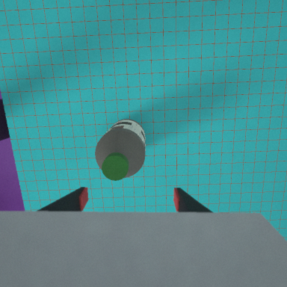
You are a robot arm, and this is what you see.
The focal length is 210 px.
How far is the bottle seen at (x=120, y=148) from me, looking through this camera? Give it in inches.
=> 10.0 inches
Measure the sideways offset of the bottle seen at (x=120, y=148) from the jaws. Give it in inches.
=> 0.8 inches left
